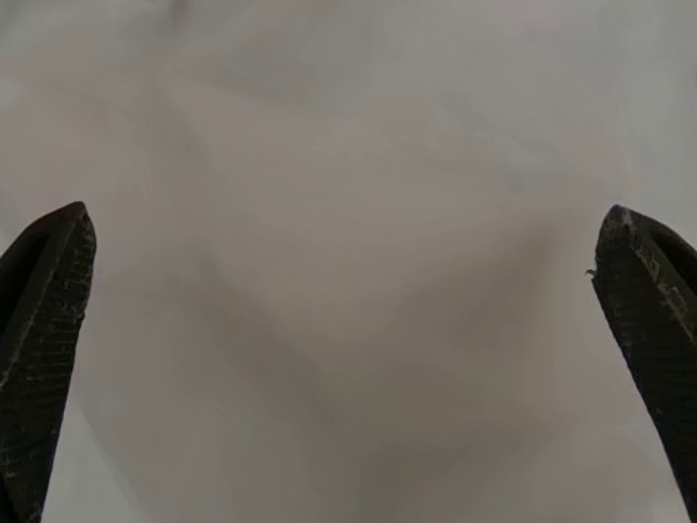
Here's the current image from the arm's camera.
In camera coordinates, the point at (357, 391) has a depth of 30.7 centimetres.
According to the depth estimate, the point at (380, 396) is 30.6 centimetres from the camera.
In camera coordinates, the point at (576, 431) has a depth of 29.5 centimetres.
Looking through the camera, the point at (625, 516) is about 29.3 centimetres away.
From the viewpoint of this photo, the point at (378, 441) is 31.3 centimetres away.
